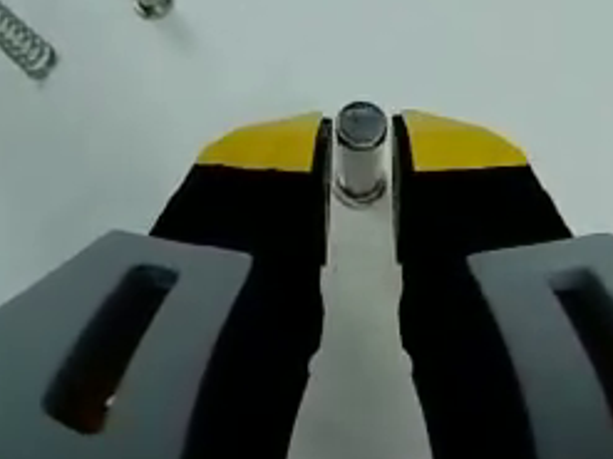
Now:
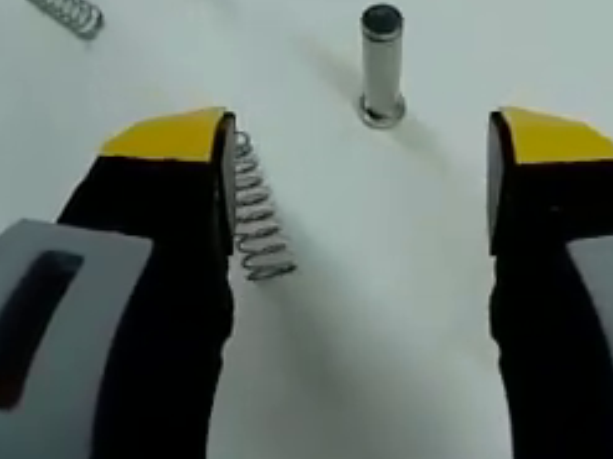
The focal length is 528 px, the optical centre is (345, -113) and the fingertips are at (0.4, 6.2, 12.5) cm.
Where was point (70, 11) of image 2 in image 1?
[21, 44]
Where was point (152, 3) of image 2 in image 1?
[110, 39]
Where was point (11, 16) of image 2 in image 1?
out of view
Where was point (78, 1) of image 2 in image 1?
[29, 34]
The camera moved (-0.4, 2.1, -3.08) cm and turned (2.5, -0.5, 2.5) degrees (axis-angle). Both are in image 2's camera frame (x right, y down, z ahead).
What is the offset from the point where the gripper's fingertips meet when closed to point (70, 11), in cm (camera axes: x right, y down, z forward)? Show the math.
In image 1: (21, 44)
Lens distortion: too large to triangulate
Estimated depth ≈ 20.5 cm
Right of the camera ≈ -12.1 cm
Down from the camera ≈ 5.4 cm
Offset = (right, down, depth) − fingertips = (-12.1, 5.4, 20.5) − (0.4, 6.2, 12.5) = (-12.5, -0.8, 8.0) cm
Between the fingers? no
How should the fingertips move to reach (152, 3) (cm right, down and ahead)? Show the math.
In image 1: (110, 39)
Lens distortion: too large to triangulate
Estimated depth ≈ 21.8 cm
Right of the camera ≈ -8.5 cm
Down from the camera ≈ 5.1 cm
Offset = (right, down, depth) − fingertips = (-8.5, 5.1, 21.8) − (0.4, 6.2, 12.5) = (-8.9, -1.1, 9.3) cm
Between the fingers? no
